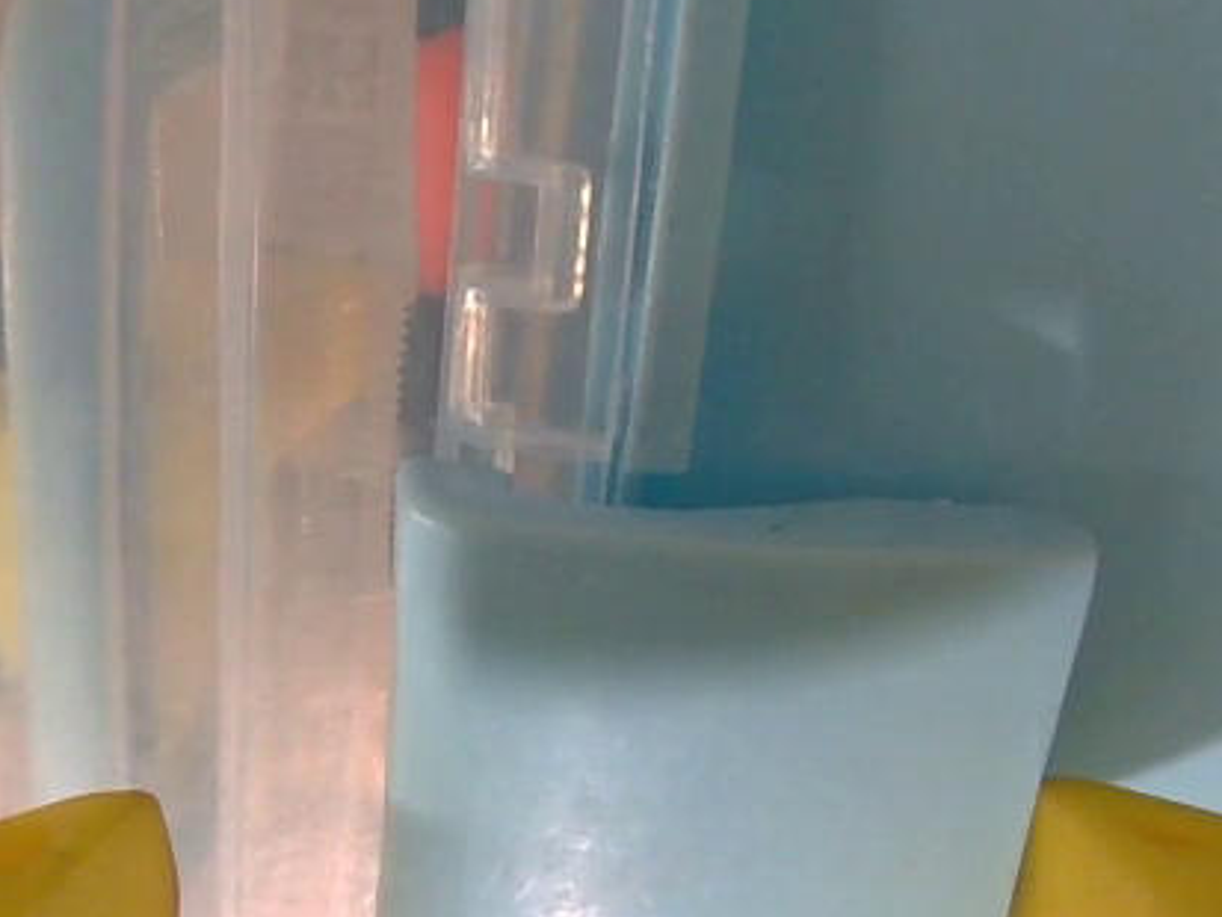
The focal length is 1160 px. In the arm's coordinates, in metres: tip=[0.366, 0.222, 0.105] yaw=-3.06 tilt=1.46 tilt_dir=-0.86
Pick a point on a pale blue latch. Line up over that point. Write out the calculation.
Pale blue latch: pixel (726, 791)
Where the gripper would land: (585, 841)
Gap right in the image ≈ 0.014 m
Gap up in the image ≈ 0.002 m
Image right, in the arm's axes = (cos(yaw), sin(yaw)) = (cos(-3.06), sin(-3.06)) = (-0.997, -0.082)
Image up, in the arm's axes = (-sin(yaw), cos(yaw)) = (0.082, -0.997)
Move = gap right × image right + gap up × image up = 0.014 × (-0.997, -0.082) + 0.002 × (0.082, -0.997) = (-0.014, -0.003) m
Goal = tip + move = (0.366, 0.222) + (-0.014, -0.003) = (0.352, 0.219) m
Length of the move = √((-0.014)² + (-0.003)²) = 0.014 m
Lined up already (within 0.02 m)? 0.014 < 0.02, so yes
